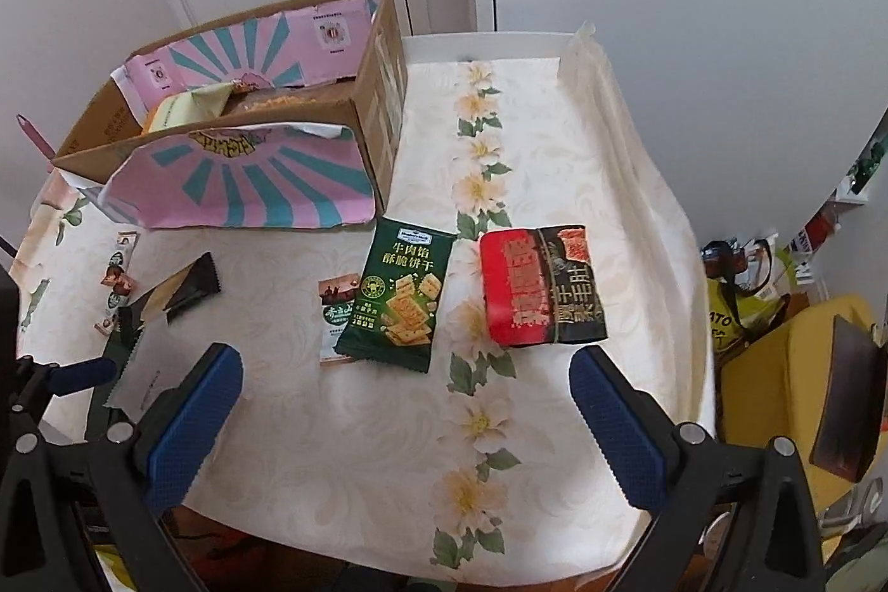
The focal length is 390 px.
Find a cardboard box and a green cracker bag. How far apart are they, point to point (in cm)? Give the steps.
Cardboard box: at (365, 104), depth ≈ 20.8 cm
Green cracker bag: at (390, 325), depth ≈ 21.5 cm
Difference in the image plane ≈ 12.4 cm
Depth difference = 21.5 - 20.8 = 0.7 cm
Distance = √(difference in the image plane² + depth difference²) = √(12.4² + 0.7²) = 12.4 cm
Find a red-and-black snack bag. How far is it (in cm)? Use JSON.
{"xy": [541, 296], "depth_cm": 20.2}
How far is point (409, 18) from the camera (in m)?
1.085
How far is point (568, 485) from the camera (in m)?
0.157
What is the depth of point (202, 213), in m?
0.285
